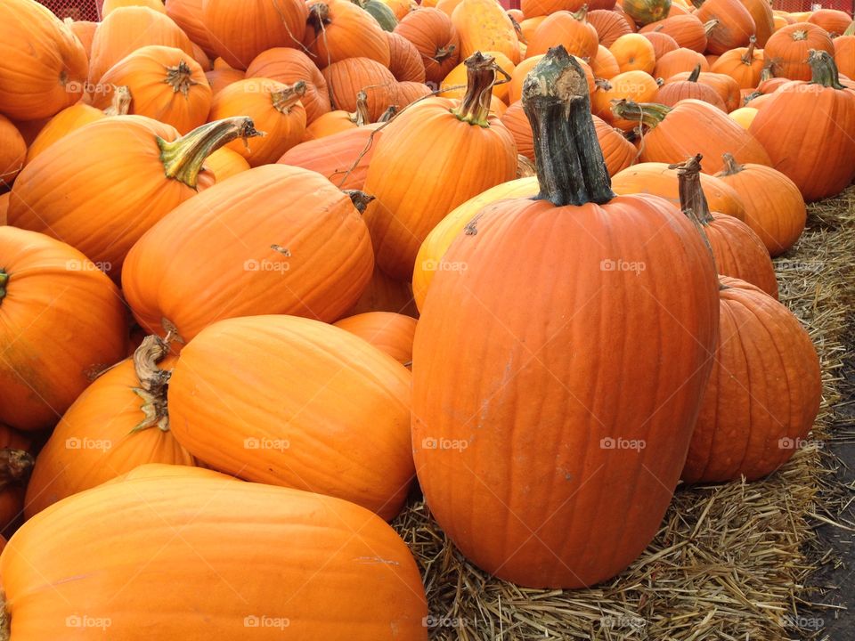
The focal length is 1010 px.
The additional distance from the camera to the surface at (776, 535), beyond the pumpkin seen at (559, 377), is 22.7 cm.
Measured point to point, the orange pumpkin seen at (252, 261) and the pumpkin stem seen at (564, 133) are 42.4 cm apart.
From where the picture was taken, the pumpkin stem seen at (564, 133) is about 87.2 cm away.
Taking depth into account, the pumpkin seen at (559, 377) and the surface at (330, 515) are 22.9 cm apart.
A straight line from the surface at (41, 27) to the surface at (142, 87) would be 18.3 cm long.
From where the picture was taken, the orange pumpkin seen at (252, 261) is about 113.8 cm away.
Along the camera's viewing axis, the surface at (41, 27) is 139.1 cm out.
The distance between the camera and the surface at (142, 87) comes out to 153.7 cm.
